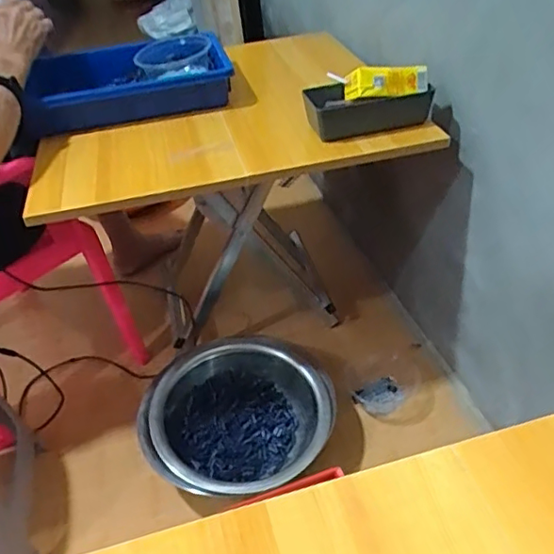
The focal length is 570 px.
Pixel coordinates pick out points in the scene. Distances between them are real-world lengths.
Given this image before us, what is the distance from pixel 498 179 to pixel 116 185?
0.646 metres

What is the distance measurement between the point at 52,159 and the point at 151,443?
0.472 m

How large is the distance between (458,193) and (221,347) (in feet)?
1.638

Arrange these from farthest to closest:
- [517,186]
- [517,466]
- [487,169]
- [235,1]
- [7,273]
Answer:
1. [235,1]
2. [7,273]
3. [487,169]
4. [517,186]
5. [517,466]

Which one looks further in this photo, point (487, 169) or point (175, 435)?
point (175, 435)

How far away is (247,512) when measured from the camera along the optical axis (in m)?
0.396

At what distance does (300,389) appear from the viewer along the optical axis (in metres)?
1.065

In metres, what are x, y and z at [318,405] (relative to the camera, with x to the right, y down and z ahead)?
(0.073, 0.224, 1.001)

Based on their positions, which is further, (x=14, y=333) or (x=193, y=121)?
(x=14, y=333)

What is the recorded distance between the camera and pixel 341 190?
5.569 ft

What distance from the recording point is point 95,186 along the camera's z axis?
1.014 metres

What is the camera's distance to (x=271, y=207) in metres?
1.727

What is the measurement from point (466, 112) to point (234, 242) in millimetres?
460

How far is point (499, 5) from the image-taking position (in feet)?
2.403

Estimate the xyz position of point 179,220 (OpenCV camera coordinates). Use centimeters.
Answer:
(-27.6, -15.8, 162.3)

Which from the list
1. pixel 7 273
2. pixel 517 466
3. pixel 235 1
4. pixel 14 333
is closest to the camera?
pixel 517 466

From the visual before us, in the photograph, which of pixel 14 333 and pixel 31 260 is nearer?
pixel 31 260

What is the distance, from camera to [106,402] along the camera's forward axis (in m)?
1.247

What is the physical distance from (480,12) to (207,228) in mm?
774

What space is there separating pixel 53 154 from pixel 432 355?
81.2 cm

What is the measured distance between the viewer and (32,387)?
3.880ft

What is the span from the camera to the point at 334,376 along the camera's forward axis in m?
1.112

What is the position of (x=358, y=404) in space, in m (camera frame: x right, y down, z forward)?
(0.155, 0.243, 1.095)
